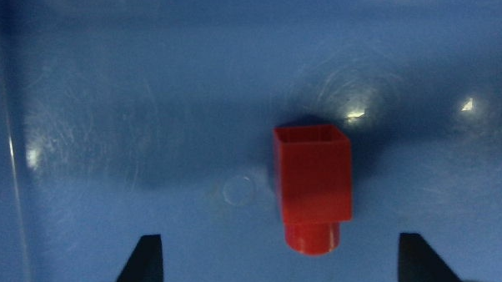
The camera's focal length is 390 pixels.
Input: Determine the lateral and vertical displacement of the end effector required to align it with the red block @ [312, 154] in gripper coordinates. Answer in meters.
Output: 0.014 meters right and 0.033 meters up
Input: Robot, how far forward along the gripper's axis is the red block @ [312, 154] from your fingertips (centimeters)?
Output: 1.2 centimeters
